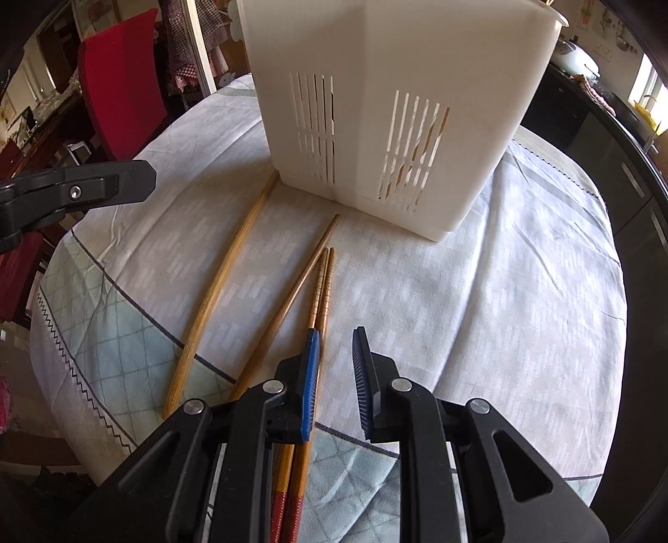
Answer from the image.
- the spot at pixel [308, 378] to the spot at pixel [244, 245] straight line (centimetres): 10.9
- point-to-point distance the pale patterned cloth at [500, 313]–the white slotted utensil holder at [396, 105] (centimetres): 13.7
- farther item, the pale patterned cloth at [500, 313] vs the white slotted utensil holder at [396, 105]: pale patterned cloth
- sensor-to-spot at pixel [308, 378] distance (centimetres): 8.5
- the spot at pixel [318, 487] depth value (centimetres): 10.1
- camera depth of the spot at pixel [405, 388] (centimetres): 7.5
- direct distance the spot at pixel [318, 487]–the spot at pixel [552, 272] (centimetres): 22.4
